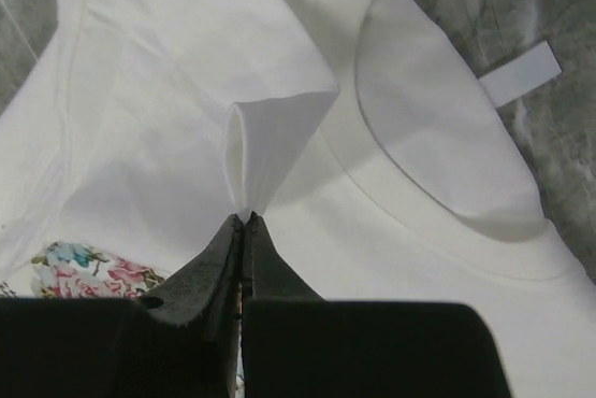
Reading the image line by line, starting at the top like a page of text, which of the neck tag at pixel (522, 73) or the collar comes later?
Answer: The collar.
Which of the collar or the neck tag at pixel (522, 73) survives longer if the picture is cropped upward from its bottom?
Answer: The neck tag.
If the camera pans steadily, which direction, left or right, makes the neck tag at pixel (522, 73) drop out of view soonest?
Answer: Left.
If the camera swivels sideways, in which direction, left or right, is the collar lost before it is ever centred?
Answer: Left.
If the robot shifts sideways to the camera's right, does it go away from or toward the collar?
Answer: Toward.
